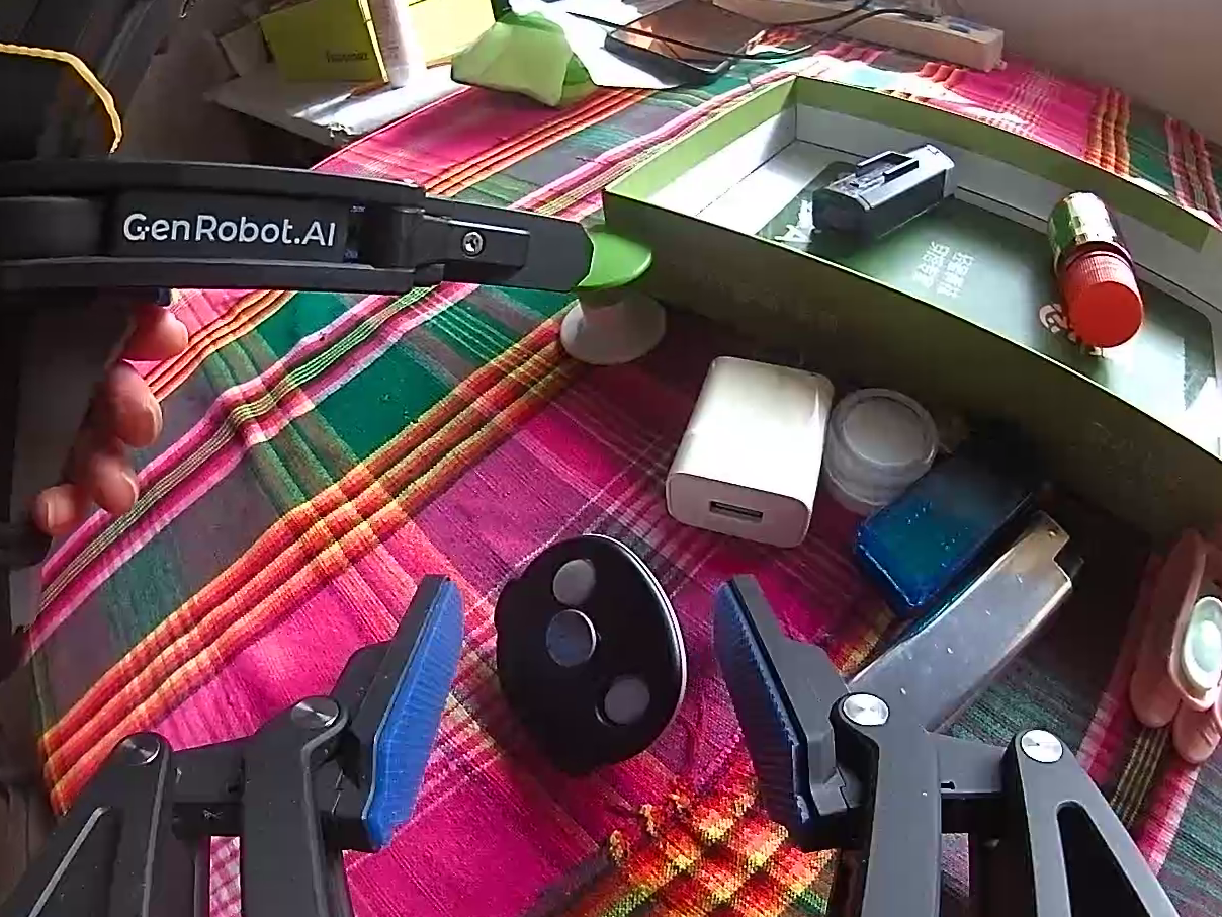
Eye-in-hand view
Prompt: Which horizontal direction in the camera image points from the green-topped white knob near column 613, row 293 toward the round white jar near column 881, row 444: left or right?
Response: right

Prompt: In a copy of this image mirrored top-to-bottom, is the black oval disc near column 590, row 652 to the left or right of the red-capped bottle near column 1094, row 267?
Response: left

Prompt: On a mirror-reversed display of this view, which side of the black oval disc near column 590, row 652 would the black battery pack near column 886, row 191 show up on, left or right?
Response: left

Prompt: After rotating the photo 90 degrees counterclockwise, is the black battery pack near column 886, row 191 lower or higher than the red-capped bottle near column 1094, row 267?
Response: lower

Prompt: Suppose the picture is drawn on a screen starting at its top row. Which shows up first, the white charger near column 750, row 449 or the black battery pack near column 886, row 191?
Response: the black battery pack

